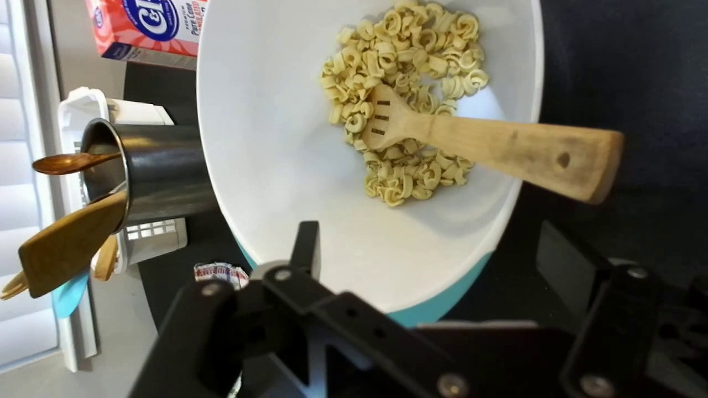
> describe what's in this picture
A gripper is near a large white bowl holding pasta and a slotted wooden utensil, with a metal utensil holder and a C&H sugar box nearby on a dark counter.
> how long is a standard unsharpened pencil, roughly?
About 19 cm
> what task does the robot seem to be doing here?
Probably stirring or scooping pasta
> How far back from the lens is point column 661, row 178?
28.8 cm
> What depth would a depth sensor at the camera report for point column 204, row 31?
32.7 cm
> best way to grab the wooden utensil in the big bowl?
Grip it by the thick end of the handle that sticks out past the bowl's rim.
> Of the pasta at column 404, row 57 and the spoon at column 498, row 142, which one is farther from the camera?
The pasta
